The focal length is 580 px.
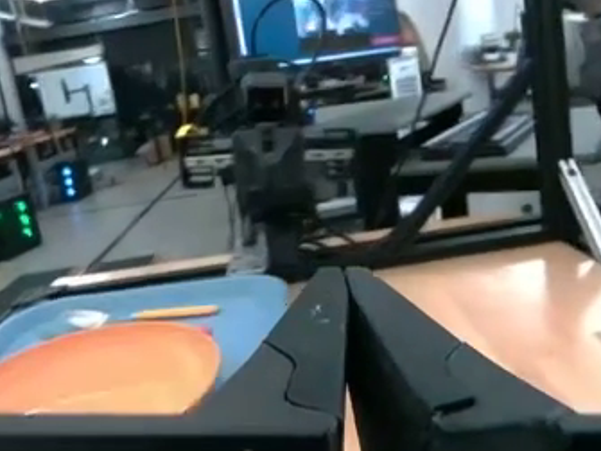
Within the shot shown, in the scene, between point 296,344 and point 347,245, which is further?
point 347,245

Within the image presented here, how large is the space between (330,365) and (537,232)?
75.8 cm

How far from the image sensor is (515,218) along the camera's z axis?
833 mm

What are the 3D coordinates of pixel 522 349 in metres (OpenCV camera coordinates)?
(0.195, 0.109, 0.516)

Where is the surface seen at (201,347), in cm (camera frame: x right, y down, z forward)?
(-9.4, 11.6, 55.5)

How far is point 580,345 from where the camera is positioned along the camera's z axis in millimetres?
507

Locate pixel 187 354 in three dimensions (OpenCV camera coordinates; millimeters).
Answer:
(-108, 124, 560)

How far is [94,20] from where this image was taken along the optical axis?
5.684 metres

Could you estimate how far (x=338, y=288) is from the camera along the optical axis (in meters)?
0.097

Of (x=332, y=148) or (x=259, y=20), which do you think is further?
(x=259, y=20)

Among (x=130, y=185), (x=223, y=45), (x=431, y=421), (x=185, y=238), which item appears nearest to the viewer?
(x=431, y=421)

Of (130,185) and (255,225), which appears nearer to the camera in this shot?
(255,225)

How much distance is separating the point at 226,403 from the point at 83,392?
551 mm

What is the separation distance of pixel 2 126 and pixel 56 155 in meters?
0.562

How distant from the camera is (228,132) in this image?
0.605m

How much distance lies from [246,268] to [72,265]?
374.3 centimetres

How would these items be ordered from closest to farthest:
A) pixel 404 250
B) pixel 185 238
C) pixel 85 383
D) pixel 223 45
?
pixel 85 383 → pixel 404 250 → pixel 223 45 → pixel 185 238

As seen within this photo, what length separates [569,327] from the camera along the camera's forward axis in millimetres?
542

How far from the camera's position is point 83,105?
5.776 meters

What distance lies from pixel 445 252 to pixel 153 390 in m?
0.416

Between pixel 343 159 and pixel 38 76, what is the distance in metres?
5.856

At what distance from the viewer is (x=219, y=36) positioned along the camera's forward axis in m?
1.044

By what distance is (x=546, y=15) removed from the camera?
65.7 centimetres
